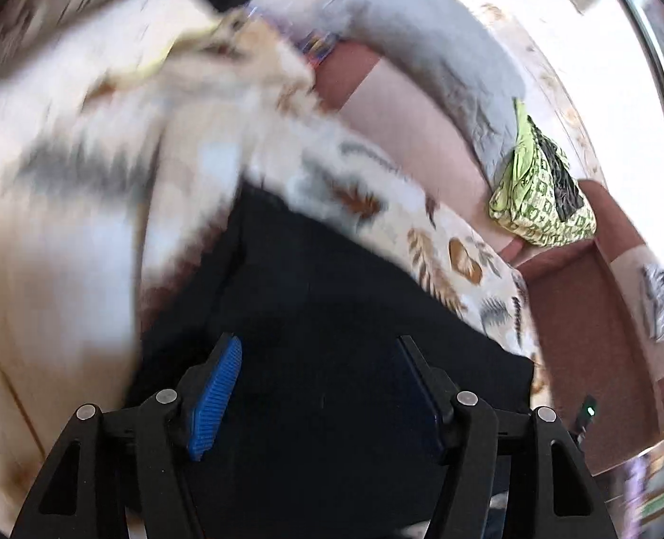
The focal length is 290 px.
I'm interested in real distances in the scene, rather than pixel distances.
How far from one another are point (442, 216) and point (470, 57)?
390 millimetres

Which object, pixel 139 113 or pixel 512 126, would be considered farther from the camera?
pixel 512 126

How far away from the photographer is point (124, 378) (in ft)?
0.362

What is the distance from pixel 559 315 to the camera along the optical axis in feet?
2.400

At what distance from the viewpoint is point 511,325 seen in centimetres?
57.0

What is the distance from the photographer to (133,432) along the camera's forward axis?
0.059 metres

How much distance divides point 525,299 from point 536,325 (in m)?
0.112

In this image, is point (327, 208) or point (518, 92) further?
point (518, 92)

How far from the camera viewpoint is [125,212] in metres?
0.151

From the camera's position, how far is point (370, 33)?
0.443 meters

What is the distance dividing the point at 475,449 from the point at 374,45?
661mm

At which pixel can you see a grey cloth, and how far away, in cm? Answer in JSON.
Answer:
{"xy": [452, 55], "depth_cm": 45.5}

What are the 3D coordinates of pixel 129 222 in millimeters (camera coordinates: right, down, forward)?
(-128, -30, 150)

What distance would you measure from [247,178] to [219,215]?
0.073 meters

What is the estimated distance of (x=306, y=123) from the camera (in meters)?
0.419

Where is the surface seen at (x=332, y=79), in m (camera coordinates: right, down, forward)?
(0.006, -0.401, 0.521)

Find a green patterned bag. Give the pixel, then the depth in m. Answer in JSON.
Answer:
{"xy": [537, 197], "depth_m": 0.596}

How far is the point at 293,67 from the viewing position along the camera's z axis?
456 millimetres

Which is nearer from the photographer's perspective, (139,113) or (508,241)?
(139,113)

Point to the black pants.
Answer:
[319,340]
